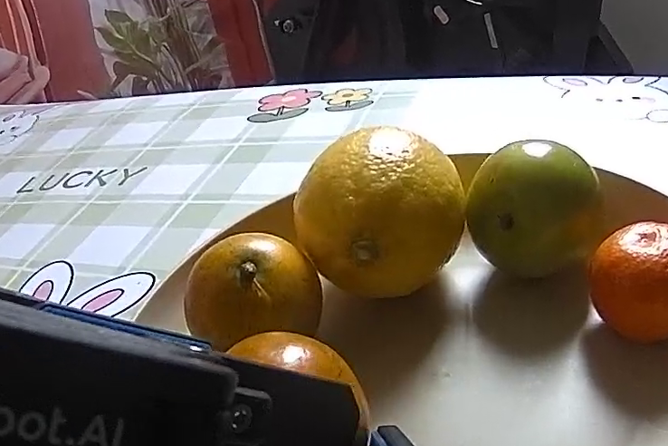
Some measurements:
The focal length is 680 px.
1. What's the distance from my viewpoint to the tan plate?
0.191 m.
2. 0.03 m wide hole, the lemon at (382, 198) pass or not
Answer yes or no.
No.
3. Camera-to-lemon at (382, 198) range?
0.196 m.
